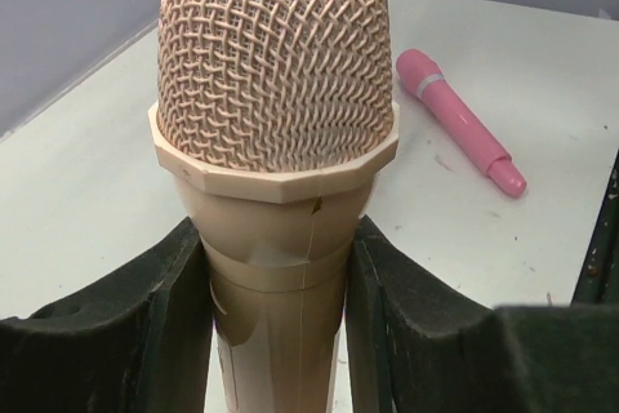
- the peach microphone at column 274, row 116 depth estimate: 8 centimeters
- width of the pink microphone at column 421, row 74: 3 centimeters
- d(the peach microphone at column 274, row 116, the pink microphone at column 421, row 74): 55 centimeters
